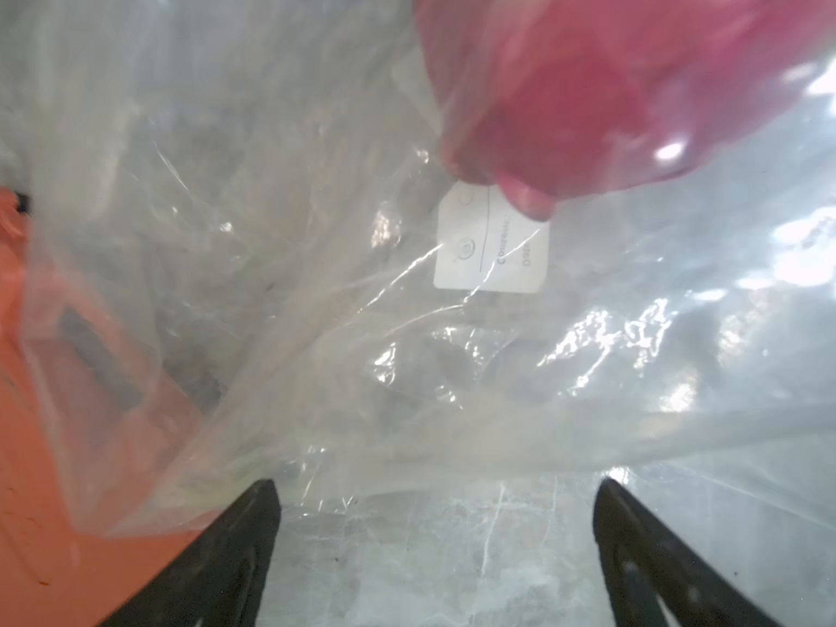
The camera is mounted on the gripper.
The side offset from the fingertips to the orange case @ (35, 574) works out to 0.225 m left.
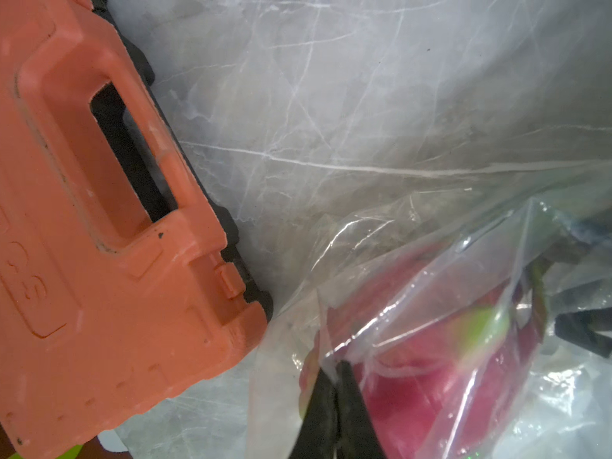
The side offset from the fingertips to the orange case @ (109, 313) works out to 0.129 m left.
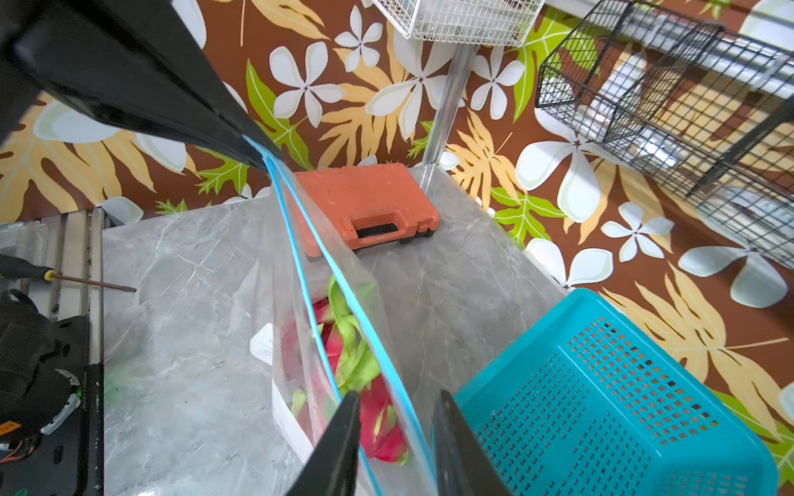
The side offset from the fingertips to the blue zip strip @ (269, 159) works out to 0.058 m left.
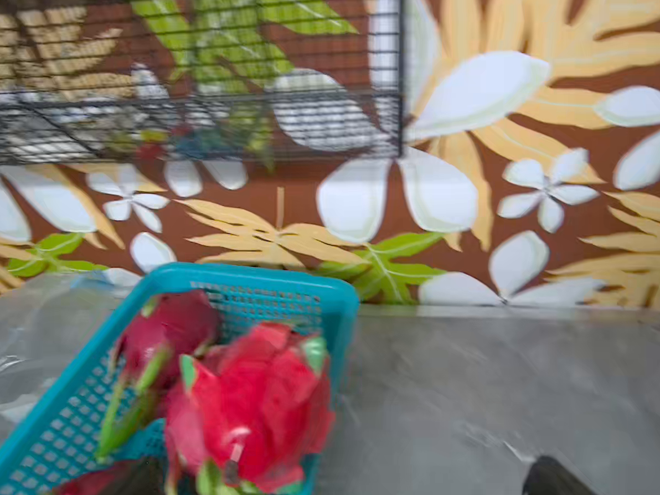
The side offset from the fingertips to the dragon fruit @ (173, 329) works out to 0.172 m left.
